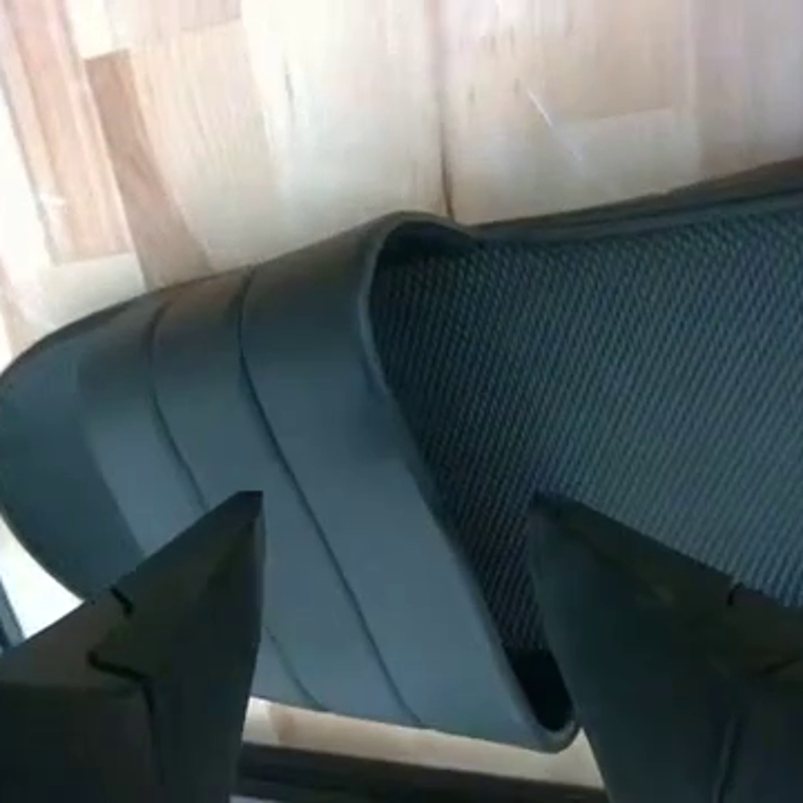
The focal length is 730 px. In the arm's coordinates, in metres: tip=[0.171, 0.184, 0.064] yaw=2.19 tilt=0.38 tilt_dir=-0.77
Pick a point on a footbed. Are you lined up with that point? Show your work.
Footbed: pixel (752, 382)
Where the gripper would land: (428, 494)
Offset right in the picture ≈ 0.048 m
Offset up in the picture ≈ 0.012 m
Picture right, in the arm's axes = (cos(yaw), sin(yaw)) = (cos(2.19), sin(2.19)) = (-0.580, 0.814)
Picture up, in the arm's axes = (-sin(yaw), cos(yaw)) = (-0.814, -0.580)
Move = offset right * picture right + offset up * picture up = 0.048 * (-0.580, 0.814) + 0.012 * (-0.814, -0.580) = (-0.038, 0.032) m
New position = tip + move = (0.171, 0.184) + (-0.038, 0.032) = (0.133, 0.216) m
Distance to move = sqrt((-0.038)^2 + 0.032^2) = 0.050 m
Lined up (within 0.02 m)? 0.050 >= 0.02, so no
